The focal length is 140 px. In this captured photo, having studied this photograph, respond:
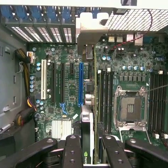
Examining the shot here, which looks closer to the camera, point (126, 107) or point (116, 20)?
point (116, 20)

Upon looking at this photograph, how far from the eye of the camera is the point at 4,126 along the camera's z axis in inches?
8.31

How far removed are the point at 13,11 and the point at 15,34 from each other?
6.3cm

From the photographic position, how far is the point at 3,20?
0.20m

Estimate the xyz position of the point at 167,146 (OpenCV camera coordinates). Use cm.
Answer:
(18.7, 14.2, 31.1)

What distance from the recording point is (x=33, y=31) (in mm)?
232

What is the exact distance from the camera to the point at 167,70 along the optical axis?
323mm

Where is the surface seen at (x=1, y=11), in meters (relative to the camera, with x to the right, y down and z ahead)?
(-0.112, -0.098, 0.182)

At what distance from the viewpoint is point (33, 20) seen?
7.74 inches

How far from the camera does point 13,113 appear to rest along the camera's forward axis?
0.24 m

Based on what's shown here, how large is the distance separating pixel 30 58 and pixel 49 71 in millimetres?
54

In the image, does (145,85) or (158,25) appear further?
(145,85)

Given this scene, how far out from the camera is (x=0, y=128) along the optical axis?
202 millimetres

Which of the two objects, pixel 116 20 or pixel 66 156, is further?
pixel 116 20

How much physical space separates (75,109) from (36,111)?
89 millimetres

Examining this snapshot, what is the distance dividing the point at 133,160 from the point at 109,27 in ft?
0.77

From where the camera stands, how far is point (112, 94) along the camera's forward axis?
1.030 feet
